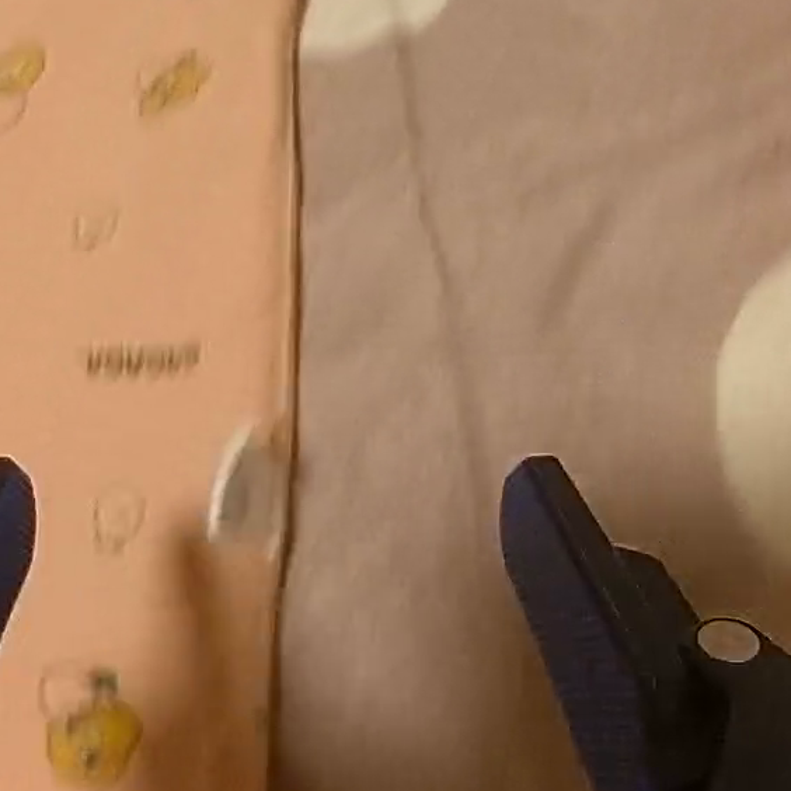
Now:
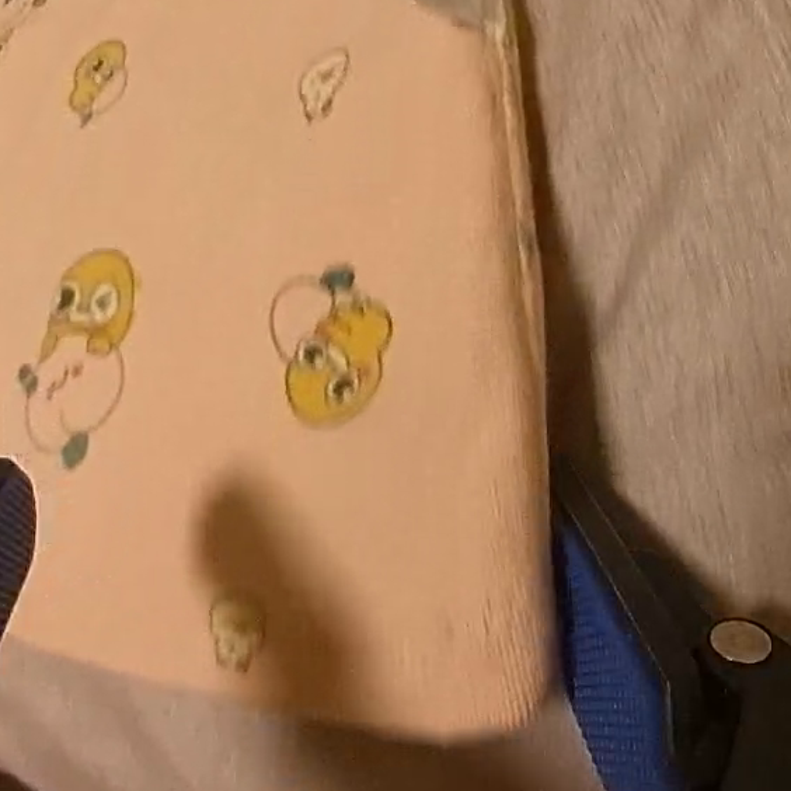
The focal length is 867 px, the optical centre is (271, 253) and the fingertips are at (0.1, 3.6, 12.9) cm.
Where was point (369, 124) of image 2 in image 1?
[150, 578]
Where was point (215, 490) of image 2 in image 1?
out of view
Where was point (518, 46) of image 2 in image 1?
[282, 551]
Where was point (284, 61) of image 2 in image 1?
[84, 472]
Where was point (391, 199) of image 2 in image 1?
[157, 641]
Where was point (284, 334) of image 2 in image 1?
[50, 699]
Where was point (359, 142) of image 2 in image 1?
[139, 588]
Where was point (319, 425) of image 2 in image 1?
[70, 780]
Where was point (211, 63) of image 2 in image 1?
[11, 429]
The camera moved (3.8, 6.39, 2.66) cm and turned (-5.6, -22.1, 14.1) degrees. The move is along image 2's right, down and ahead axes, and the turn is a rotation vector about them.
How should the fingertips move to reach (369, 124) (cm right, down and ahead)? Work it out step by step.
Same point in image 1: (150, 578)
Lens distortion: noticeable, but triangulation still works here
Corrected for the turn = (150, 578) rotated by (5.6, 22.1, -14.1) degrees = (559, 473)
Disparity in y = 473 - 124 = 349 px
Pixels from centre = 473 - 253 = 220 px
Depth = (focal length * move down - pixels from centre * move ahead) / disparity = (867 * 6.39 - 220 * 2.66) / 349 = (5540.13 - 585.2) / 349 = 4954.93 / 349 = 14.2 cm
Right of the camera = (x - centre x) * depth / focal length = (369 - 271) * 14.2 / 867 = 1.6 cm
Down from the camera = (y - centre y) * depth / focal length = (124 - 253) * 14.2 / 867 = -2.1 cm
From the fingertips = (right, down, depth) - fingertips = (1.6, -2.1, 14.2) - (0.1, 3.6, 12.9) = (1.5, -5.7, 1.3) cm
Between the fingers? no
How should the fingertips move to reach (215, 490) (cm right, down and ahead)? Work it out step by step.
Same point in image 1: out of view, so can't triangulate
Estimated depth: about 14.4 cm
Right of the camera = (x - centre x) * depth / focal length = (215 - 271) * 14.4 / 867 = -0.9 cm
Down from the camera = (y - centre y) * depth / focal length = (490 - 253) * 14.4 / 867 = 3.9 cm
From the fingertips = (right, down, depth) - fingertips = (-0.9, 3.9, 14.4) - (0.1, 3.6, 12.9) = (-1.0, 0.3, 1.5) cm
Between the fingers? maybe
